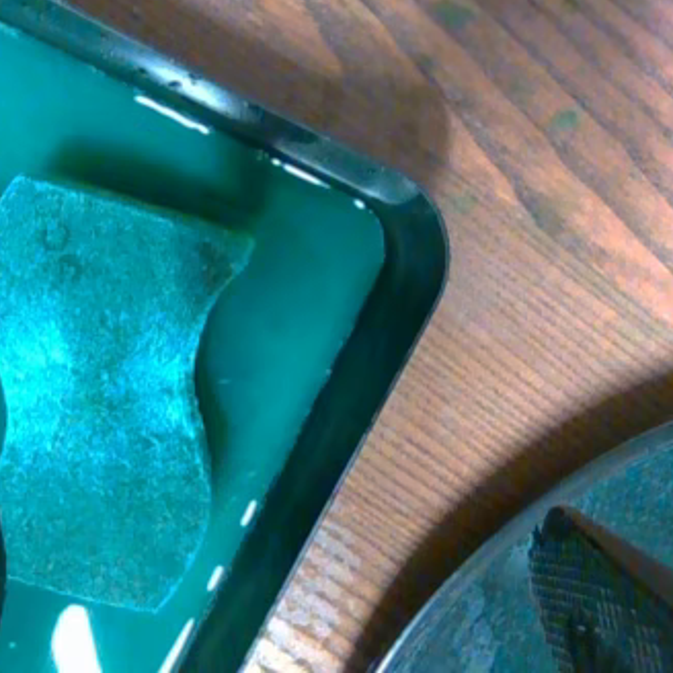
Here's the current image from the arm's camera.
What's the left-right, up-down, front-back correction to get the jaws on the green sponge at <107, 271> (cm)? left 4.2 cm, up 0.2 cm and forward 9.1 cm
